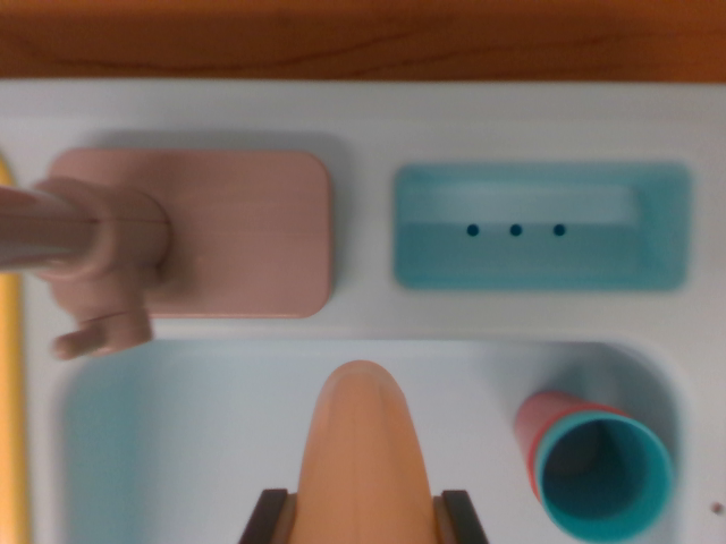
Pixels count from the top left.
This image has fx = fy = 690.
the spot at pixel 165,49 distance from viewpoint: 31 centimeters
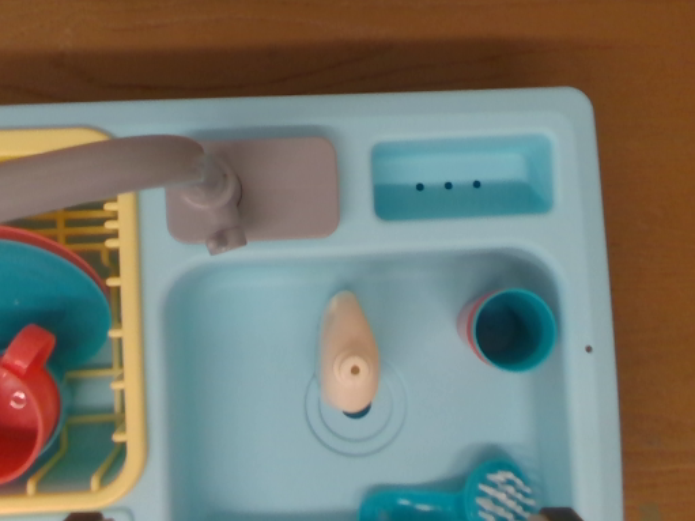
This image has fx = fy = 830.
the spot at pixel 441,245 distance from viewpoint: 42 centimeters
